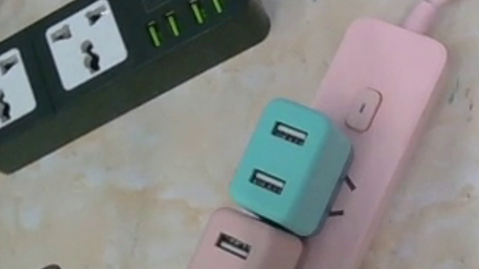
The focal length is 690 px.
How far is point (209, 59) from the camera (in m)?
0.32
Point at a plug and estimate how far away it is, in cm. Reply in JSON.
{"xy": [297, 154], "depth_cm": 23.1}
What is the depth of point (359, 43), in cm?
28.2
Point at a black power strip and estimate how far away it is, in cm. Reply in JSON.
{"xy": [173, 16], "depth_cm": 30.5}
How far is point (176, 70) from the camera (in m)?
0.32
